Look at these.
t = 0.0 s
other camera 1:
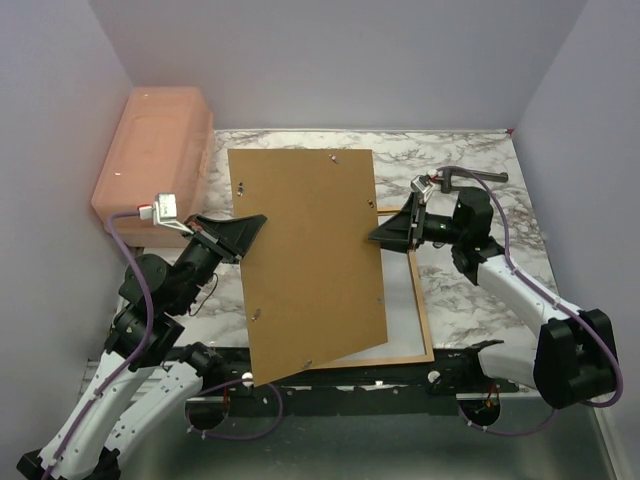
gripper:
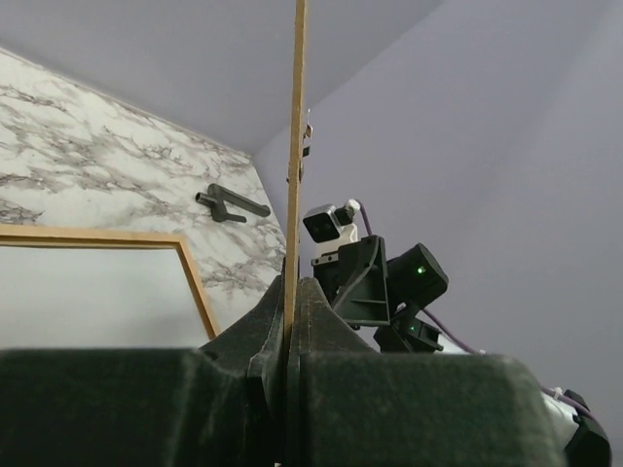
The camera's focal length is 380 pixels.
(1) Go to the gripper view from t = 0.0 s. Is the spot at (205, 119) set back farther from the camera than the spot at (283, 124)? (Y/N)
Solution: N
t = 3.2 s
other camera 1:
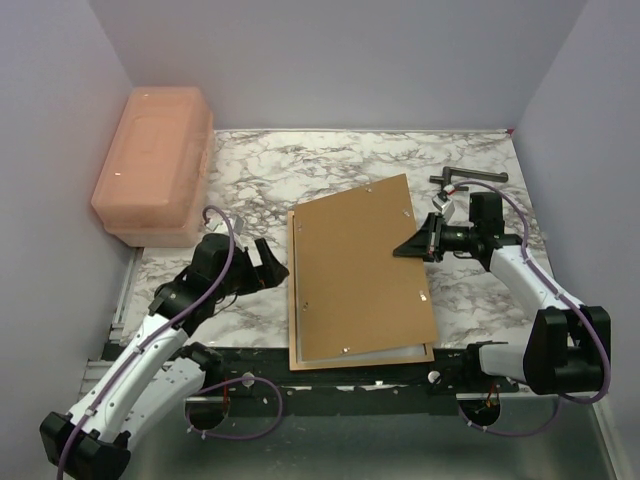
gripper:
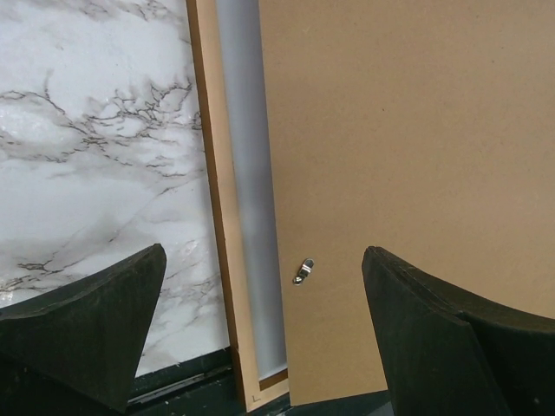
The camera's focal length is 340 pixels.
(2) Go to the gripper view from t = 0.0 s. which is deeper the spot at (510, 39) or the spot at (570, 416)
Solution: the spot at (510, 39)
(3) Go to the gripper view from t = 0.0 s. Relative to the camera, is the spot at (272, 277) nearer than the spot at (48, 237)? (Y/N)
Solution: N
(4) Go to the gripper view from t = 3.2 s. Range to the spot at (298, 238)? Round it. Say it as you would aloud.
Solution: twenty-five centimetres
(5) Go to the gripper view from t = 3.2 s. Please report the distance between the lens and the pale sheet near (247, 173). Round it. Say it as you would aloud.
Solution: thirty centimetres
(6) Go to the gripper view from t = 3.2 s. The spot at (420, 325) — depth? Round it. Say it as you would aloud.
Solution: nine centimetres
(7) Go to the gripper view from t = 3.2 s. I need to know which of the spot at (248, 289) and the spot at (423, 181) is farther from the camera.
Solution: the spot at (248, 289)
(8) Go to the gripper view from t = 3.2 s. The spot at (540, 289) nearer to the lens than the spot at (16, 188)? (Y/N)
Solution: N
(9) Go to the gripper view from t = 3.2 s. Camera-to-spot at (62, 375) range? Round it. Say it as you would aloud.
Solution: eight centimetres
